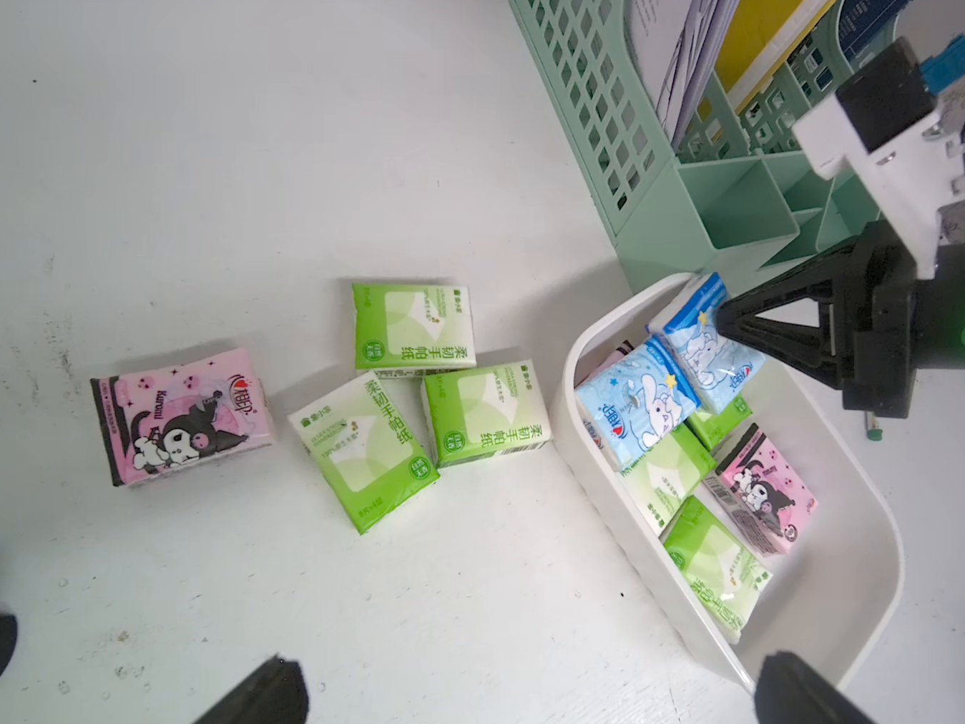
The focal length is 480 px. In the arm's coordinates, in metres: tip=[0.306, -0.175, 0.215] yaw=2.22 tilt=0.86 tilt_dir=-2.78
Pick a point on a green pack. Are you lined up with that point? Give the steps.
Green pack: pixel (368, 454)
Where the gripper would land, going straight down: (425, 620)
Offset right in the picture ≈ -0.041 m
Offset up in the picture ≈ 0.083 m
Picture right, in the arm's axes = (cos(yaw), sin(yaw)) = (cos(2.22), sin(2.22)) = (-0.605, 0.797)
Picture up, in the arm's axes = (-sin(yaw), cos(yaw)) = (-0.797, -0.605)
Move = offset right × picture right + offset up × picture up = -0.041 × (-0.605, 0.797) + 0.083 × (-0.797, -0.605) = (-0.041, -0.083) m
New position = tip + move = (0.306, -0.175) + (-0.041, -0.083) = (0.265, -0.258) m
Length of the move = √((-0.041)² + (-0.083)²) = 0.093 m
Lined up (within 0.02 m)? 0.093 ≥ 0.02, so no
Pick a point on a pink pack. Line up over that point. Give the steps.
Pink pack: pixel (178, 416)
Where the gripper would land, going straight down: (425, 620)
Offset right in the picture ≈ -0.136 m
Offset up in the picture ≈ 0.096 m
Picture right, in the arm's axes = (cos(yaw), sin(yaw)) = (cos(2.22), sin(2.22)) = (-0.605, 0.797)
Picture up, in the arm's axes = (-sin(yaw), cos(yaw)) = (-0.797, -0.605)
Move = offset right × picture right + offset up × picture up = -0.136 × (-0.605, 0.797) + 0.096 × (-0.797, -0.605) = (0.006, -0.166) m
New position = tip + move = (0.306, -0.175) + (0.006, -0.166) = (0.312, -0.341) m
Length of the move = √(0.006² + (-0.166)²) = 0.166 m
Lined up before the move (within 0.02 m)? 0.166 ≥ 0.02, so no
